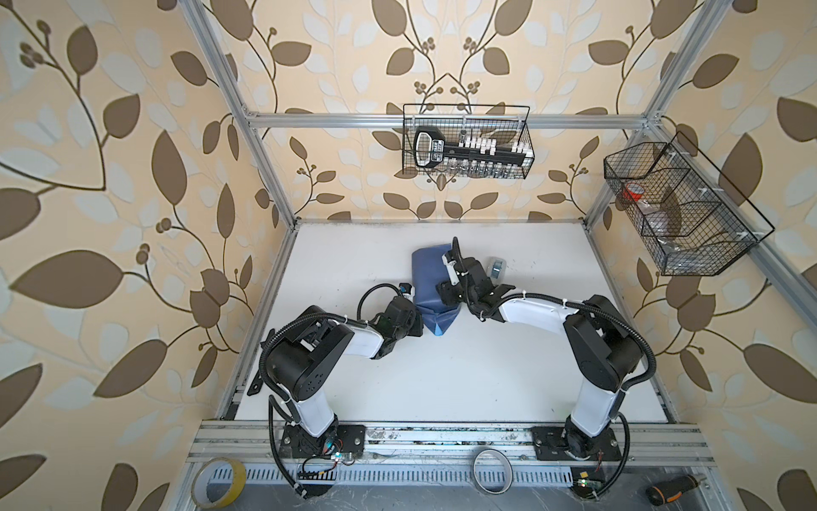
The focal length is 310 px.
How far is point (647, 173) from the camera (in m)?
0.91
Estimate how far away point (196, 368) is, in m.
0.77
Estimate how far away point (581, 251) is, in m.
1.15
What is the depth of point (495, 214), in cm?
124.4
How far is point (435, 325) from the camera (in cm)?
95.0
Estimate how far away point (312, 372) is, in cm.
47.0
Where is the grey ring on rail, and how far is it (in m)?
(509, 479), 0.712 m
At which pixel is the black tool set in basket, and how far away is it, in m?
(469, 156), 0.865 m
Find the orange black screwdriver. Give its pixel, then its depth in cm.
(660, 493), 66.6 cm
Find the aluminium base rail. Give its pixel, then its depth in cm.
(210, 442), 77.1 cm
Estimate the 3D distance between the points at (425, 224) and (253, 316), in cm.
68.5
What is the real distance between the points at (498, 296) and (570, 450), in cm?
40.3
